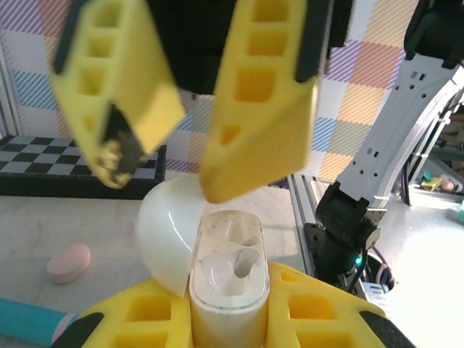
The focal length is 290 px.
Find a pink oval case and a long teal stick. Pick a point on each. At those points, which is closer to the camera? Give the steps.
Pink oval case: pixel (69, 262), depth ≈ 39.0 cm
Long teal stick: pixel (29, 322), depth ≈ 30.6 cm
Compare the depths: 30.6 < 39.0
Answer: long teal stick
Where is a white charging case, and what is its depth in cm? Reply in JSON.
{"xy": [226, 290], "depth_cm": 6.4}
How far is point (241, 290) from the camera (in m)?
0.06
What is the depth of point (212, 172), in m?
0.07
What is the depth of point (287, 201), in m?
0.64
